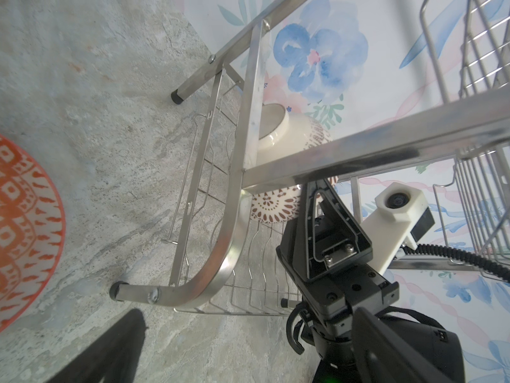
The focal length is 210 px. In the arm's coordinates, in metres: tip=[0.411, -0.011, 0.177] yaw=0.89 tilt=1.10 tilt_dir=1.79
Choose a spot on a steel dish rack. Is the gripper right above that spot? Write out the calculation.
Steel dish rack: at (500, 121)
Going straight down, the gripper lands at: (104, 295)
Gap right in the image ≈ 0.031 m
Gap up in the image ≈ 0.069 m
Image right, in the arm's axes = (cos(yaw), sin(yaw)) = (cos(0.89), sin(0.89)) = (0.629, 0.777)
Image up, in the arm's axes = (-sin(yaw), cos(yaw)) = (-0.777, 0.629)
Move = gap right × image right + gap up × image up = 0.031 × (0.629, 0.777) + 0.069 × (-0.777, 0.629) = (-0.034, 0.067) m
New position = tip + move = (0.411, -0.011) + (-0.034, 0.067) = (0.377, 0.056) m
Distance to move = √((-0.034)² + 0.067²) = 0.075 m
Lined up (within 0.02 m)? 0.075 ≥ 0.02, so no
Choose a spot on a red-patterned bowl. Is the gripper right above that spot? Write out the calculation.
Red-patterned bowl: at (5, 212)
Going straight down, the gripper lands at: (104, 295)
Gap right in the image ≈ -0.075 m
Gap up in the image ≈ 0.055 m
Image right, in the arm's axes = (cos(yaw), sin(yaw)) = (cos(0.89), sin(0.89)) = (0.629, 0.777)
Image up, in the arm's axes = (-sin(yaw), cos(yaw)) = (-0.777, 0.629)
Move = gap right × image right + gap up × image up = -0.075 × (0.629, 0.777) + 0.055 × (-0.777, 0.629) = (-0.090, -0.024) m
New position = tip + move = (0.411, -0.011) + (-0.090, -0.024) = (0.321, -0.035) m
Distance to move = √((-0.090)² + (-0.024)²) = 0.093 m
Lined up (within 0.02 m)? 0.093 ≥ 0.02, so no
